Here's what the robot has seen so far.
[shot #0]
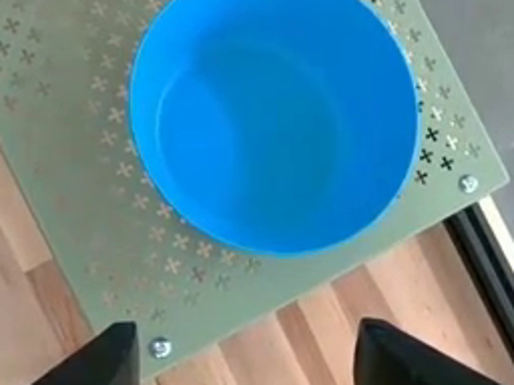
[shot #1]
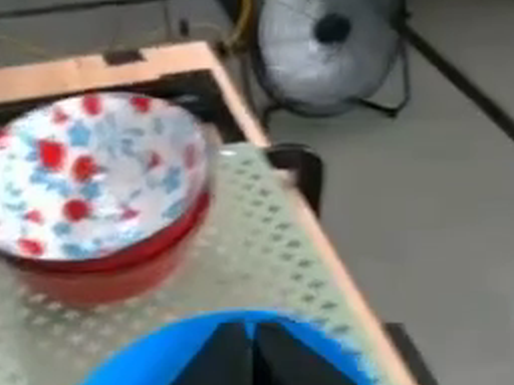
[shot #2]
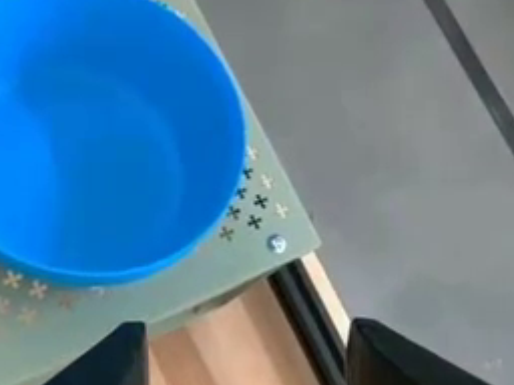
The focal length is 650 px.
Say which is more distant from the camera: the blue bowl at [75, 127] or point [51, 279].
blue bowl at [75, 127]
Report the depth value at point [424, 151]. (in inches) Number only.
67.6
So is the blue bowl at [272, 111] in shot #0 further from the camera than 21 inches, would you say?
Nope.
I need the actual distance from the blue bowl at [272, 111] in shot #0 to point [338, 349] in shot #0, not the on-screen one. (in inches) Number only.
8.0
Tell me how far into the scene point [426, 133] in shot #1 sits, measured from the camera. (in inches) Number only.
91.7
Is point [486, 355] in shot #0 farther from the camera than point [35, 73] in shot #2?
Yep.
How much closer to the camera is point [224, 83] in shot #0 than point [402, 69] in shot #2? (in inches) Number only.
58.9
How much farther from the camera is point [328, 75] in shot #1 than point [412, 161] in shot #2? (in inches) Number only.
19.9
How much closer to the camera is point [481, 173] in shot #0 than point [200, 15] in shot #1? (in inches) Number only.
106.5
